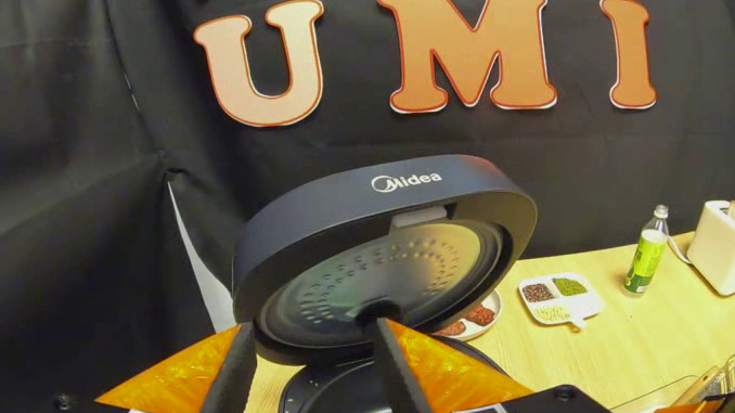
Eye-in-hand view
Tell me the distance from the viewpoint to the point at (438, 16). 56.9 cm.
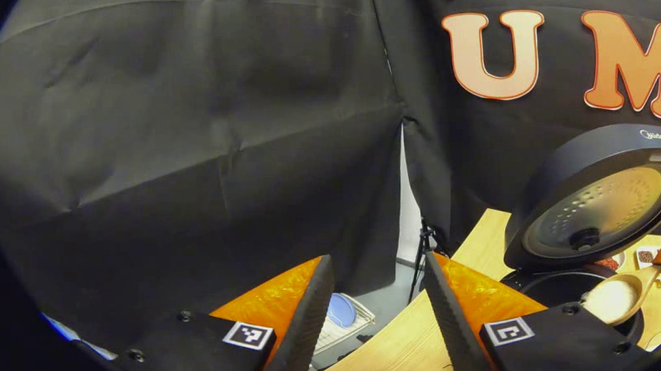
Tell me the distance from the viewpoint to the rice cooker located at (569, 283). 23.4 cm.
